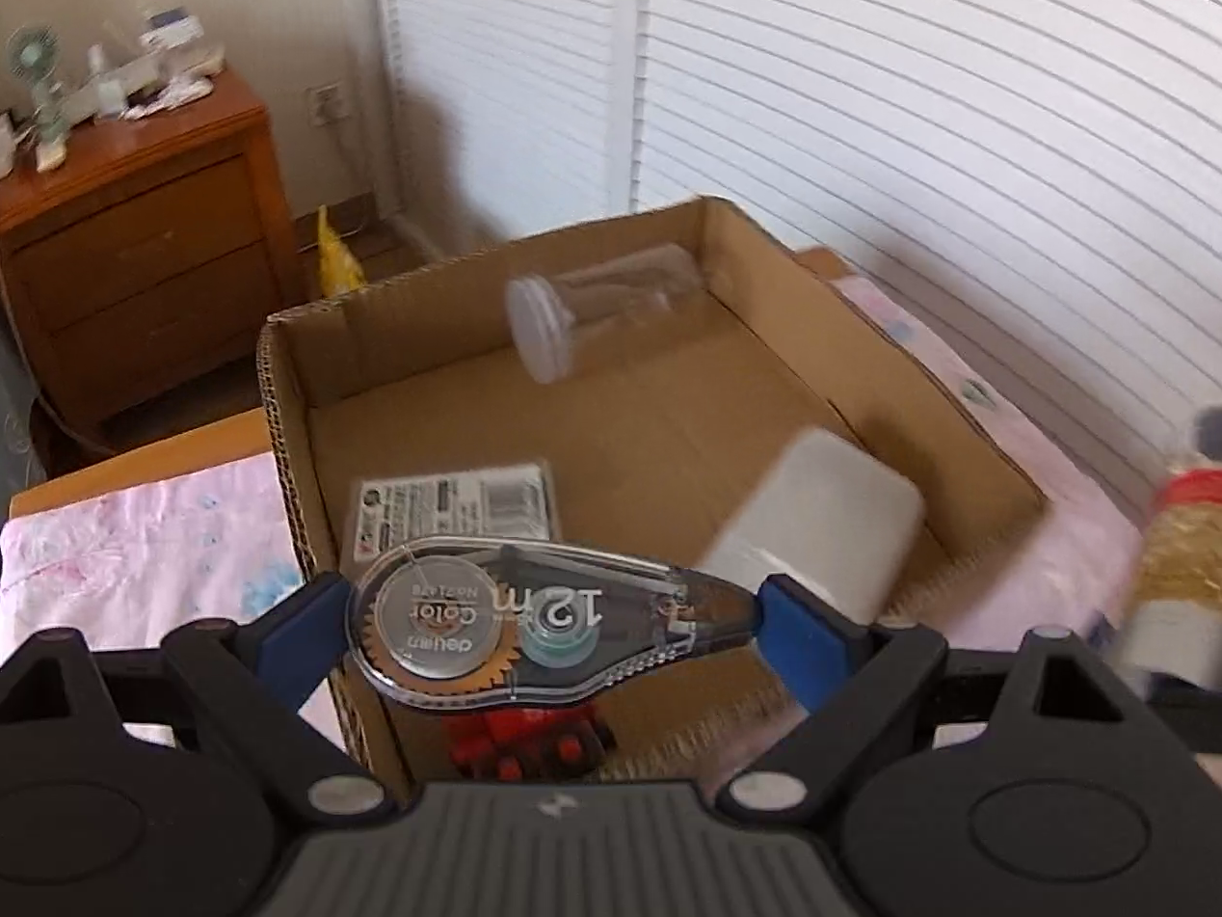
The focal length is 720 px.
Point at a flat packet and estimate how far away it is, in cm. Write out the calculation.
Position in the image: (458, 502)
Opposite edges: (344, 533), (552, 490)
Apparent size = sqrt((552 - 344)^2 + (533 - 490)^2) = 212 px
True size ≈ 8.7 cm
Distance = focal length * true size / apparent size = 720 * 8.7 / 212 = 29.5 cm
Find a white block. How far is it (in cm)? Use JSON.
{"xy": [814, 526], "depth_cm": 24.6}
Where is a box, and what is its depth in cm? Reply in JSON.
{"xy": [290, 443], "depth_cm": 27.4}
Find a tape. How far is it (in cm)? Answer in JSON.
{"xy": [467, 621], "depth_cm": 13.9}
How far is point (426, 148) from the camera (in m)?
1.331
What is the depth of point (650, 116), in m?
0.715
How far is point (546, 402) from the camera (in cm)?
35.6
